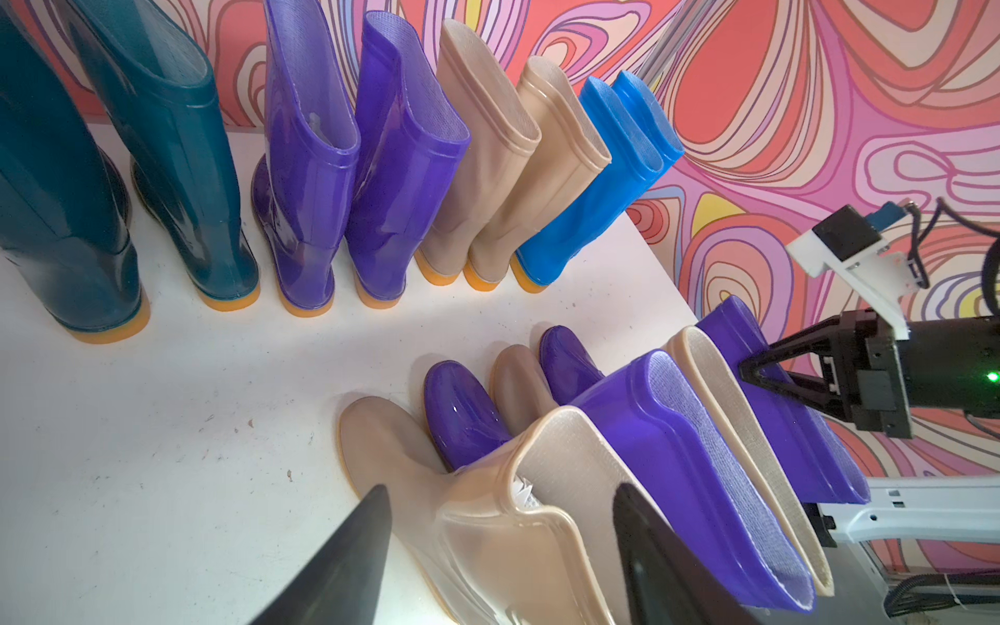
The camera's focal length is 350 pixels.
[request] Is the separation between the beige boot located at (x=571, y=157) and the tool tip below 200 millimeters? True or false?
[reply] false
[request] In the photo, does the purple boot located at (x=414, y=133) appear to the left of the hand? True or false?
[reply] true
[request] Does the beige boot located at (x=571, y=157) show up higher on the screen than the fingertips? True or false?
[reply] true
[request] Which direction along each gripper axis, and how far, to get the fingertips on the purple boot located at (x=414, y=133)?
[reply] 64 millimeters left, 79 millimeters up, 223 millimeters forward
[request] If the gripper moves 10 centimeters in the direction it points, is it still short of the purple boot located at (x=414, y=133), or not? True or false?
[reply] true
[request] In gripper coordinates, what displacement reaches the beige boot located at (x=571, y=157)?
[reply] 74 millimeters right, 53 millimeters up, 338 millimeters forward
